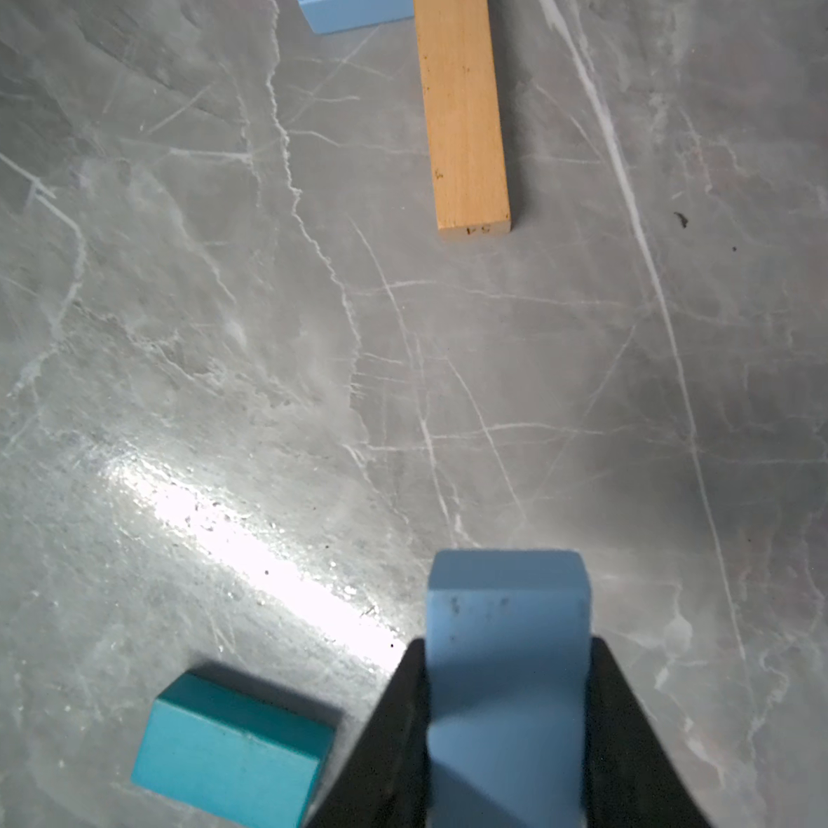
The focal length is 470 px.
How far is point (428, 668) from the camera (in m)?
0.080
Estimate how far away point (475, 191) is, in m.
0.156
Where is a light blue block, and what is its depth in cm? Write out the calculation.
Pixel: (231, 756)
Edges: (147, 723), (313, 786)
Apparent span = √((313 - 147)² + (786 - 723)²) = 178 px
Actual span ≈ 6.1 cm
Distance = focal length × actual span / apparent span = 470 × 6.1 / 178 = 16.1 cm
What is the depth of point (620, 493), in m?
0.173
